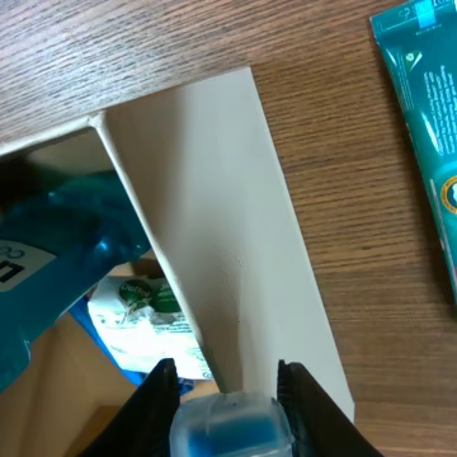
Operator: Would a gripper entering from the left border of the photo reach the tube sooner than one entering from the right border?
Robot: No.
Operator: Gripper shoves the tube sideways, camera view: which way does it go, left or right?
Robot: Right.
